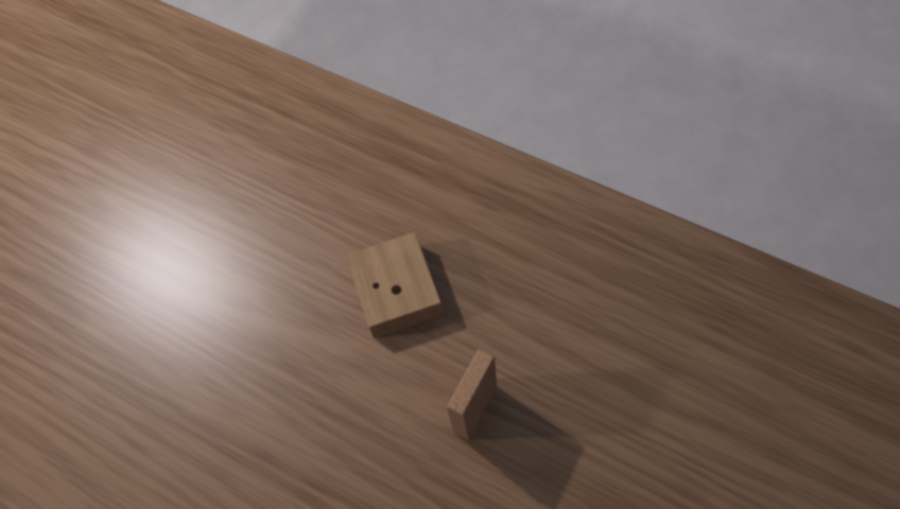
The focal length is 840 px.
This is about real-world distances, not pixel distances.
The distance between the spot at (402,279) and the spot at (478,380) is 5.4 inches.
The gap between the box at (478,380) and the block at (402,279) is 2.7 inches.
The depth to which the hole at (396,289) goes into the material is 0.4 inches.
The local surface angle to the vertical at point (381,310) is 90 degrees.
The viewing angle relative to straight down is 27 degrees.
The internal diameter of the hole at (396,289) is 0.4 inches.
